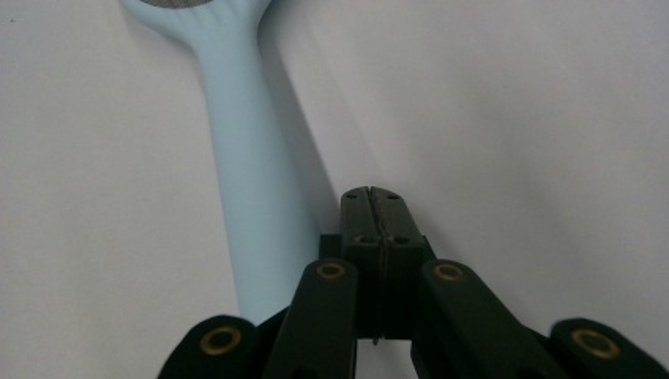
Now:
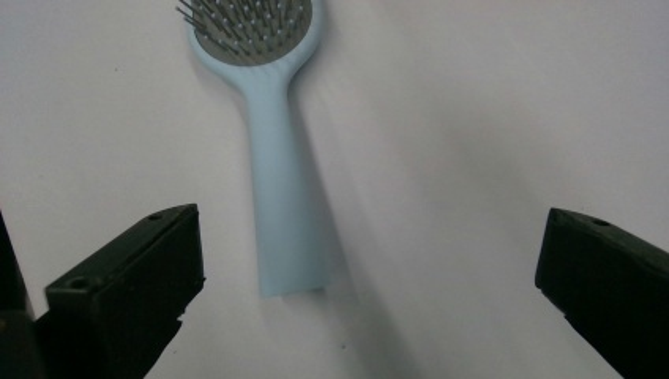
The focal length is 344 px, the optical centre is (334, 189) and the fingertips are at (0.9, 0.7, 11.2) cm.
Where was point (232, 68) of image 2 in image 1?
[166, 12]
